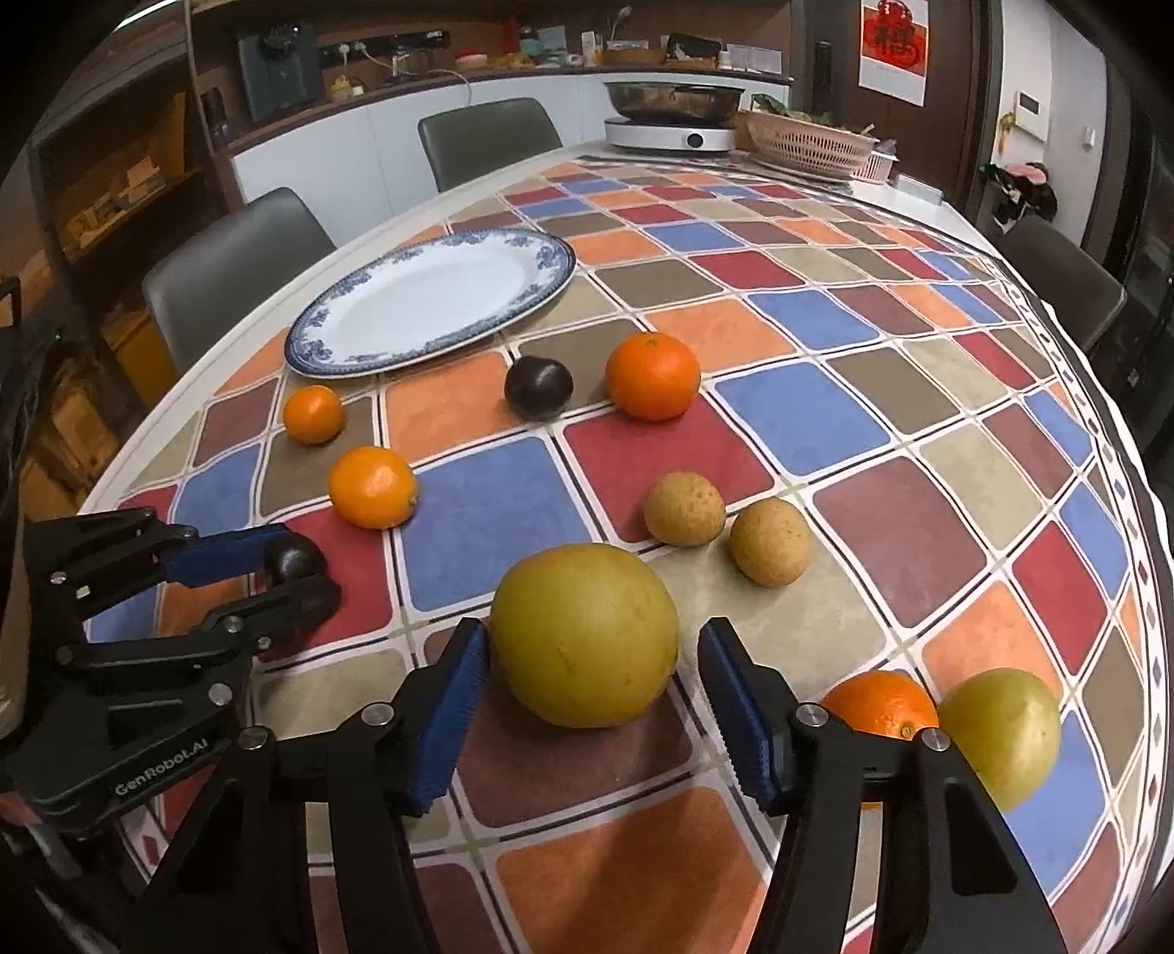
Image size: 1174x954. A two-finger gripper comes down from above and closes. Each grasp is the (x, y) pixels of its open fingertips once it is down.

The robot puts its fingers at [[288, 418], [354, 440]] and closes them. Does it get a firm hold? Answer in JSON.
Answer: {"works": true}

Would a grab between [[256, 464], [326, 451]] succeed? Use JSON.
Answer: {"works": false, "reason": "slips"}

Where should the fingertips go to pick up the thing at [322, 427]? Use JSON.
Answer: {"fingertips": [[284, 432], [362, 418]]}

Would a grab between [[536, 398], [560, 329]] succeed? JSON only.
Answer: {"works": false, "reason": "misses"}

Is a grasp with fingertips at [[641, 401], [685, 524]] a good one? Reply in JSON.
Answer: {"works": false, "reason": "finger_hits_object"}

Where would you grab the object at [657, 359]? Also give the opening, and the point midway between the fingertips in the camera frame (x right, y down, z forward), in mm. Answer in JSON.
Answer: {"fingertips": [[590, 397], [712, 393]], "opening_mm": 54, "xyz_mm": [25, -49, 192]}

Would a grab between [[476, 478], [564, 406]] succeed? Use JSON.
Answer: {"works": false, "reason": "finger_hits_object"}

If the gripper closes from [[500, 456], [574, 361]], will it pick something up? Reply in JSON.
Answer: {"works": true}

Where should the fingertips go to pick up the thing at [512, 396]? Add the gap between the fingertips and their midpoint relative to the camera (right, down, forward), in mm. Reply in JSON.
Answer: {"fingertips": [[499, 454], [569, 361]], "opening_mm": 66, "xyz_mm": [-25, -46, 197]}

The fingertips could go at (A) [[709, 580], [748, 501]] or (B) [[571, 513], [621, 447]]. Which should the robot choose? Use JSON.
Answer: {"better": "A", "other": "misses"}

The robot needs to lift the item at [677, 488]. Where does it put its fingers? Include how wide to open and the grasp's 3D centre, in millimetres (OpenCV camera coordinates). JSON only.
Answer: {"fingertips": [[718, 598], [729, 495]], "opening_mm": 42, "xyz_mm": [44, 12, 149]}

